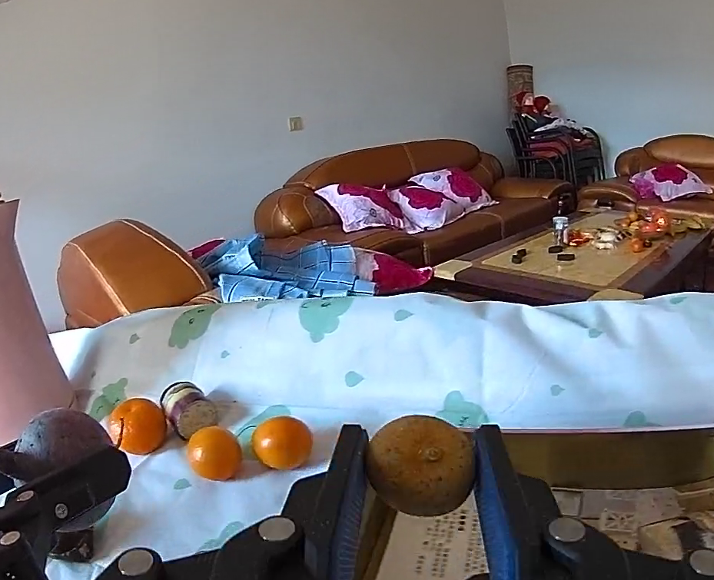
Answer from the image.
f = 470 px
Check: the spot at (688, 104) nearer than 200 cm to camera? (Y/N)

N

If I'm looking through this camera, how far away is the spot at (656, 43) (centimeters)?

about 303.3 cm

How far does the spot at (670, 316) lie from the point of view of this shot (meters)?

about 0.269 m

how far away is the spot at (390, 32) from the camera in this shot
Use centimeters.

about 321.6 cm

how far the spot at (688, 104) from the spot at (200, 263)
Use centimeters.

about 387.1 cm

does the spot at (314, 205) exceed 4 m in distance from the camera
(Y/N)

N

